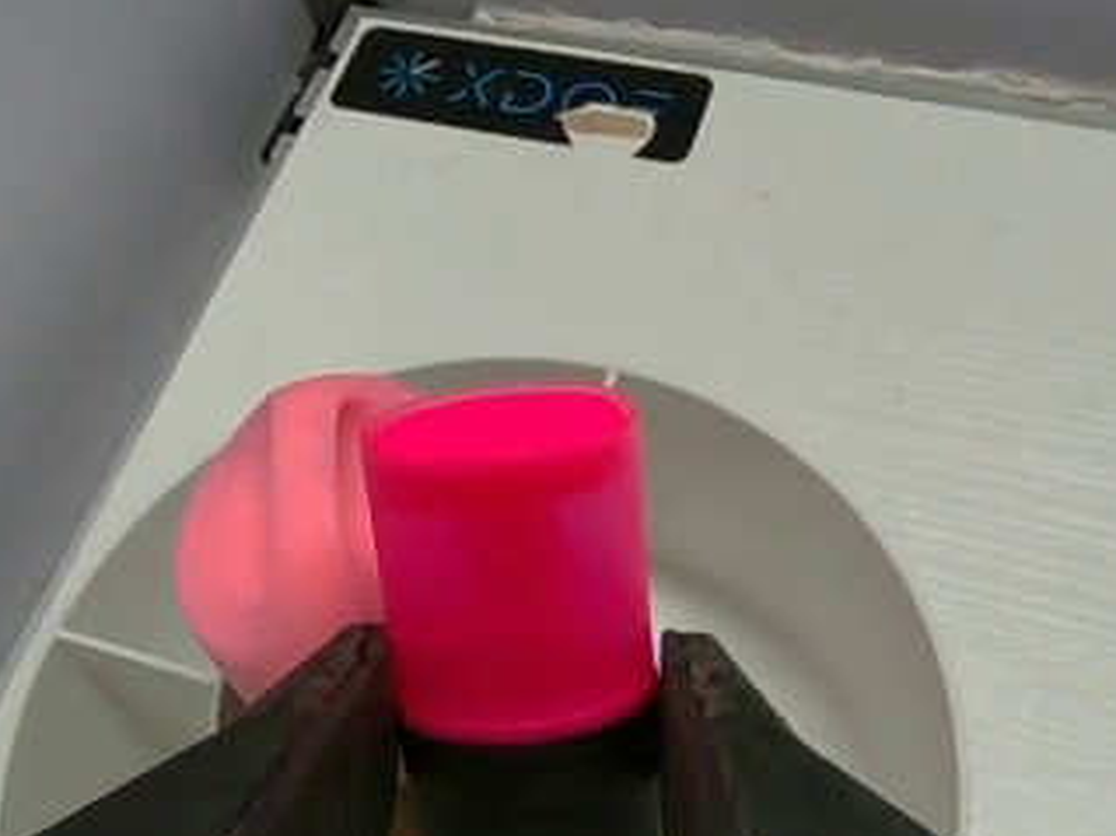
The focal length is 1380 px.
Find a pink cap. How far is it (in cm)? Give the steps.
Location: (509, 582)
Edge pixels: (497, 389), (524, 741)
Span in the image = sqrt((524 - 497)^2 + (741 - 389)^2) = 353 px
Actual span ≈ 3.5 cm
Distance from the camera = focal length * actual span / span in the image = 1380 * 3.5 / 353 = 13.7 cm
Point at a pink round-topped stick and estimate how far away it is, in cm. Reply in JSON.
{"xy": [281, 529], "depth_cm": 15.0}
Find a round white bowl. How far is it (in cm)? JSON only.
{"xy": [855, 617], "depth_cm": 23.3}
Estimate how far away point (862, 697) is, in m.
0.24
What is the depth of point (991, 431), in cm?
33.5
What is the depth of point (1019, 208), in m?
0.37
